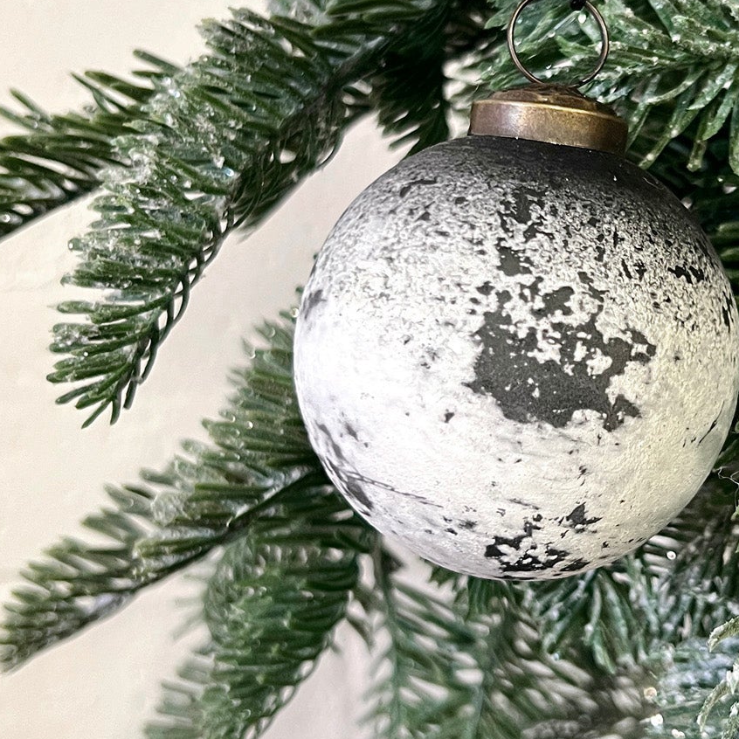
How far back from the lens is the metal hanging ring, in millimeters? Number only.
Answer:
304
Find the distance between the brass ornament cap at [550, 118] and the camera. Report lengths in millimeters. Number only.
Answer:
291
i need the depth for the ornament at [521, 348]
Report lengths in millimeters. Number only.
Answer:
272
The spot at pixel [500, 493] is how far from the camera, in millimeters? Number only.
Answer:
275
Which of these two is further from the camera: the spot at pixel [576, 287], the spot at pixel [645, 603]?
Answer:
spot at pixel [645, 603]
Would you say the spot at pixel [696, 330] sits under 600 mm away from the camera?
Answer:
Yes.
